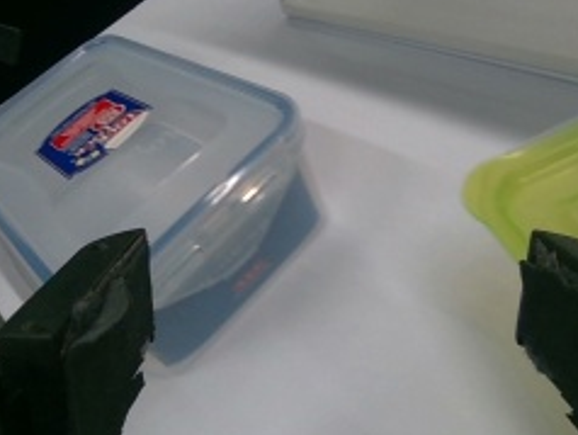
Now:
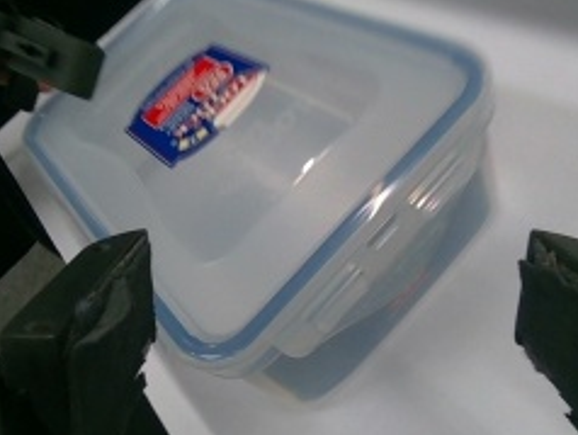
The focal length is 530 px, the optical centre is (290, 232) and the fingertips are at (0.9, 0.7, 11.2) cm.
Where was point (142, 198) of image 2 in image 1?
[44, 202]
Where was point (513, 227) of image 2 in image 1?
[339, 233]
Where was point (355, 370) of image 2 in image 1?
[209, 341]
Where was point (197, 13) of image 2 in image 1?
[103, 66]
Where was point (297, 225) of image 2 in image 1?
[160, 218]
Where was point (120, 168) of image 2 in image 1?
[28, 181]
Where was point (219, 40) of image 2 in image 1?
[117, 86]
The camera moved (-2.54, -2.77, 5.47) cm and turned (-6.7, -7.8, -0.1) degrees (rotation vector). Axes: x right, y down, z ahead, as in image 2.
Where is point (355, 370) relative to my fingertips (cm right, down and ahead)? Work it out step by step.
In image 1: (209, 341)
Lens distortion: small
Without the rotation = (209, 341) rotated by (6.7, 7.8, 0.1) degrees = (282, 277)
Parallax in y = 277 - 370 = -93 px
Pixels from centre = 277 - 232 = 45 px
Depth = (focal length × move down - pixels from centre × move ahead) / parallax = (530 × (-2.77) - 45 × 5.47) / (-93) = (-1468.1 - 246.15) / (-93) = -1714.25 / (-93) = 18.4 cm
Right of the camera = (x - centre x) × depth / focal length = (355 - 290) × 18.4 / 530 = 2.3 cm
Down from the camera = (y - centre y) × depth / focal length = (370 - 232) × 18.4 / 530 = 4.8 cm
Offset = (right, down, depth) - fingertips = (2.3, 4.8, 18.4) - (0.9, 0.7, 11.2) = (1.4, 4.1, 7.2) cm
Between the fingers? no
